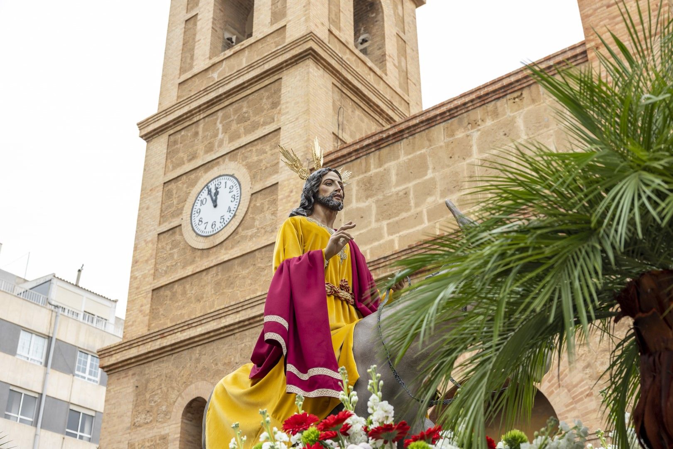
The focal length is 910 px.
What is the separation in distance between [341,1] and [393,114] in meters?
2.54

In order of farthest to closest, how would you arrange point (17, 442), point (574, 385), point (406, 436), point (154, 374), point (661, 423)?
point (17, 442)
point (154, 374)
point (574, 385)
point (406, 436)
point (661, 423)

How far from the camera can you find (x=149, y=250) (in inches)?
635

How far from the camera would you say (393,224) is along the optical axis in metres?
12.1

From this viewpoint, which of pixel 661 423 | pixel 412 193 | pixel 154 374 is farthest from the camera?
pixel 154 374

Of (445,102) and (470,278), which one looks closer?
(470,278)

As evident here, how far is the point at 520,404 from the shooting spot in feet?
14.3

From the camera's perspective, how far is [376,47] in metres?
18.9

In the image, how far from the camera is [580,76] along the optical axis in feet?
12.9

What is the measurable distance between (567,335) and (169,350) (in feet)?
38.7

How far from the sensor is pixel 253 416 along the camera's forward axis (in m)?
5.43

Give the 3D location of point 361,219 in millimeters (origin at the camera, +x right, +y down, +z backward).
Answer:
(338, -71, -12484)

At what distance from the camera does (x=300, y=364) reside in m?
5.30

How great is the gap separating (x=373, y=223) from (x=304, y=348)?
7.10 metres

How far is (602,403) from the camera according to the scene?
4473 mm

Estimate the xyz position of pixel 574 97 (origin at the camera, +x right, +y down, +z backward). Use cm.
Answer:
(102, -54, -392)

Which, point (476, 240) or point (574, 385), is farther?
point (574, 385)

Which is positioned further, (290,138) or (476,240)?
(290,138)

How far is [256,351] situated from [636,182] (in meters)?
2.85

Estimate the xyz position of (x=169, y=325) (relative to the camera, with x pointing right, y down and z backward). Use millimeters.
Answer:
(-2736, 1649, -14961)

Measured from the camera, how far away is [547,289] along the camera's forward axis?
3.45 m

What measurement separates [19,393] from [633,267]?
31.2 m

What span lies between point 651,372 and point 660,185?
77 centimetres
